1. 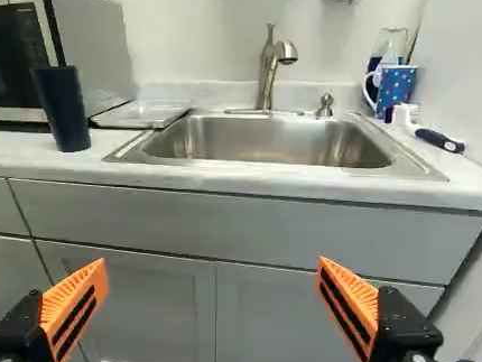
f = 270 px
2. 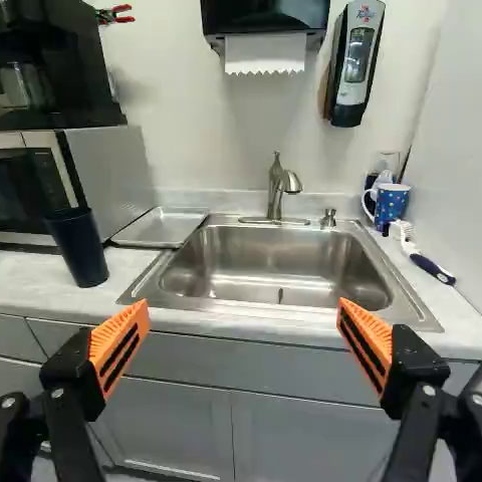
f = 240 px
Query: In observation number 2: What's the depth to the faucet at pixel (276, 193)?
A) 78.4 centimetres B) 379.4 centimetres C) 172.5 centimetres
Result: A)
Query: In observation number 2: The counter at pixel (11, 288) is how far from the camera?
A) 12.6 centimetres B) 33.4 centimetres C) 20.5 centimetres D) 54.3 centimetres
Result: D)
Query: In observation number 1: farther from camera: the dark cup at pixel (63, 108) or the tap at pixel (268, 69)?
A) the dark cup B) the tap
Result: B)
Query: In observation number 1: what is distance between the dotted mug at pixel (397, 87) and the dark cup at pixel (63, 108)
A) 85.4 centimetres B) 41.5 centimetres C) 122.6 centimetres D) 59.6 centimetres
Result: A)
